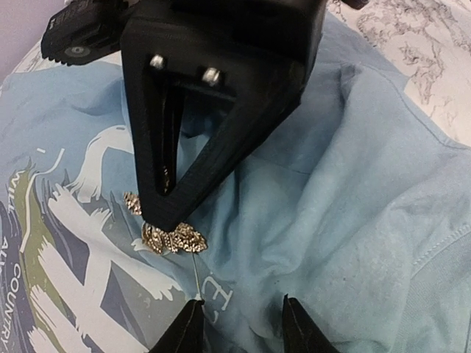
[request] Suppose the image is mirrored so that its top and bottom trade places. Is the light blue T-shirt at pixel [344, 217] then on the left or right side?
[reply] right
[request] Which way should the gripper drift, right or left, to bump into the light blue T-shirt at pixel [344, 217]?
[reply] right
